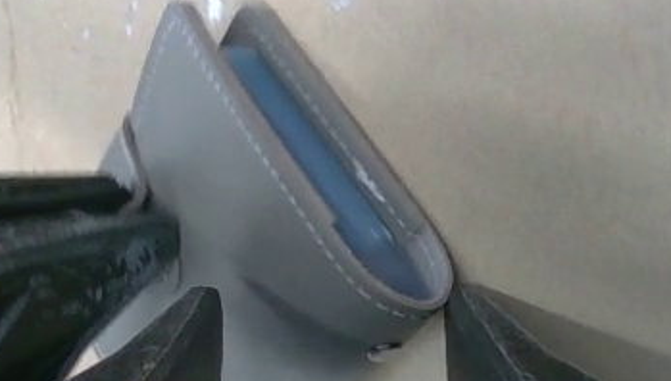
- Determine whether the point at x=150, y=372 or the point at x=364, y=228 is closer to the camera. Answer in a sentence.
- Of the point at x=364, y=228 and the point at x=150, y=372, the one nearer the lens is the point at x=150, y=372.
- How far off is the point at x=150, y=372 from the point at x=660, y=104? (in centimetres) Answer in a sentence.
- The Euclidean distance from the point at x=660, y=104 to the point at x=150, y=372 measures 7.8 cm.
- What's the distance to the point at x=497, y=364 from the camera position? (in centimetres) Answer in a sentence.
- Seen from the camera, the point at x=497, y=364 lies at a depth of 10.4 cm.
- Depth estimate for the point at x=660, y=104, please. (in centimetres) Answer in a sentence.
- The distance from the camera to the point at x=660, y=104 is 11.7 cm.
